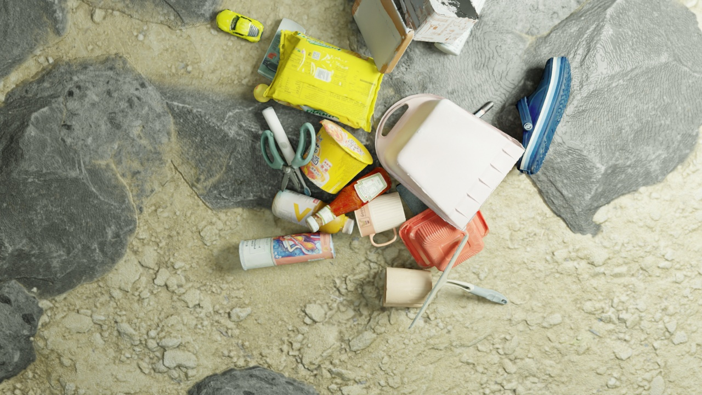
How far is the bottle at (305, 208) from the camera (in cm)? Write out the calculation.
Edge pixels: (272, 200), (353, 226)
True size: about 19.0 cm
Size in pixels = sqrt((353 - 272)^2 + (226 - 200)^2) = 85 px
Focal length: about 500 px
Depth = focal length * true size / size in pixels = 500 * 19.0 / 85 = 111.8 cm
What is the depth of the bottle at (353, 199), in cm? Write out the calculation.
Edge pixels: (307, 225), (388, 174)
True size: about 20.6 cm
Size in pixels = sqrt((388 - 307)^2 + (225 - 174)^2) = 96 px
Depth = focal length * true size / size in pixels = 500 * 20.6 / 96 = 107.3 cm
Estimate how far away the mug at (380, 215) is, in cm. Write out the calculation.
Edge pixels: (358, 229), (404, 213)
True size: about 11.1 cm
Size in pixels = sqrt((404 - 358)^2 + (229 - 213)^2) = 49 px
Depth = focal length * true size / size in pixels = 500 * 11.1 / 49 = 113.3 cm
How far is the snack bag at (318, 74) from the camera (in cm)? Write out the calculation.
Edge pixels: (255, 87), (371, 119)
True size: about 25.8 cm
Size in pixels = sqrt((371 - 255)^2 + (119 - 87)^2) = 120 px
Depth = focal length * true size / size in pixels = 500 * 25.8 / 120 = 107.5 cm
